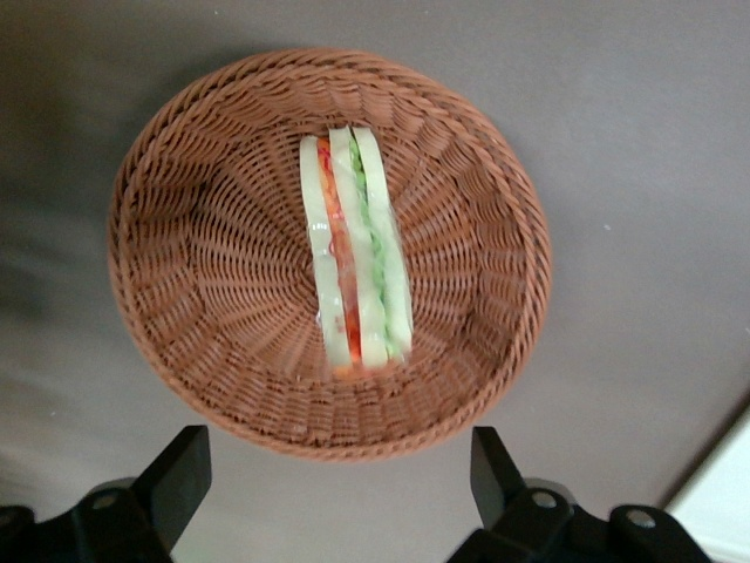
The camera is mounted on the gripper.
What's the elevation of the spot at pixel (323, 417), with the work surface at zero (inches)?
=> 1.3
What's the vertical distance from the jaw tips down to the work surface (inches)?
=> 7.8
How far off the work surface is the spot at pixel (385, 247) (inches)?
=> 3.1
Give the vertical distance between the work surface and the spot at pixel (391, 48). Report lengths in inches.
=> 0.0
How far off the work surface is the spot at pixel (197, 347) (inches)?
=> 1.2
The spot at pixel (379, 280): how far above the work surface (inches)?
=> 3.5
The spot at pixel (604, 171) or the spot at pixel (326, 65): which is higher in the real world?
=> spot at pixel (326, 65)
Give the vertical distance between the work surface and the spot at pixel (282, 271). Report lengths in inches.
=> 0.6
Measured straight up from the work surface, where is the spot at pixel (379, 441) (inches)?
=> 2.0
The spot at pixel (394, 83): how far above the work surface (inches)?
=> 2.2
